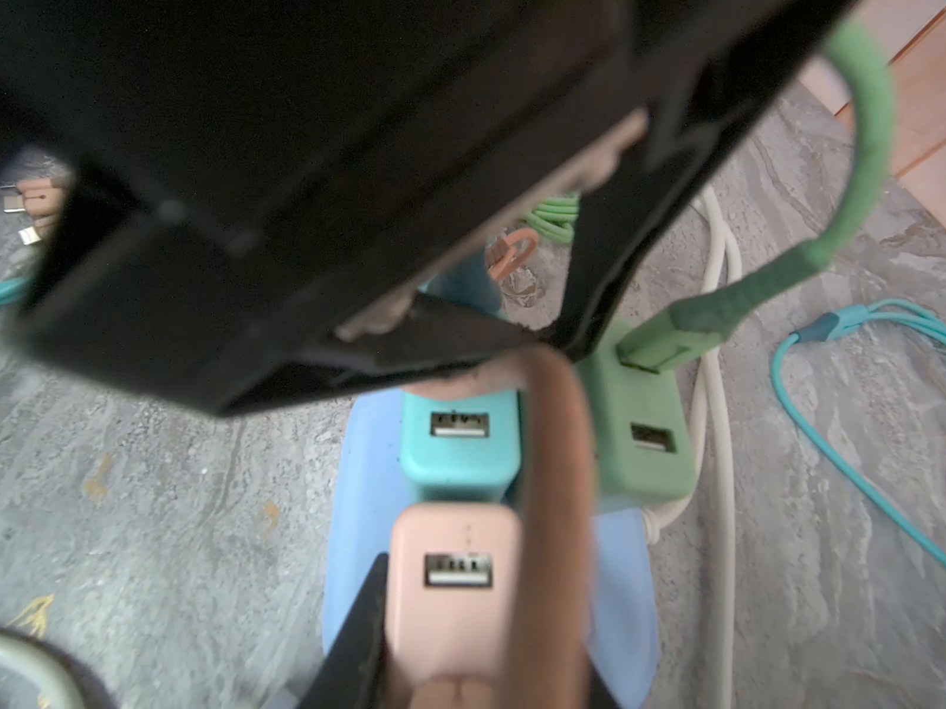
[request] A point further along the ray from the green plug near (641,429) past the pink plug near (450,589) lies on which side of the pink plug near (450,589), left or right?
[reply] left
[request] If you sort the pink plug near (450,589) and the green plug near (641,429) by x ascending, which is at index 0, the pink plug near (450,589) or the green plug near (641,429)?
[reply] the pink plug
